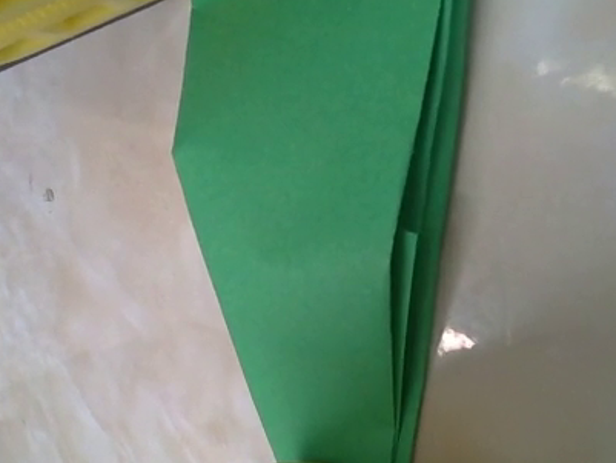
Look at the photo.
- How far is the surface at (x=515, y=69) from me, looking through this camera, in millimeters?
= 62
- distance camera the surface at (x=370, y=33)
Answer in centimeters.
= 7.0
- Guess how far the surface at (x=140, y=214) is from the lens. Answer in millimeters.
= 114
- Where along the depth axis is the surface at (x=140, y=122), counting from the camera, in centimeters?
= 10.9
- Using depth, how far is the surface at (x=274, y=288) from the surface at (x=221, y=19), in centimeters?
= 3.9
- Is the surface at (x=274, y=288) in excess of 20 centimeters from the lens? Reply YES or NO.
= NO
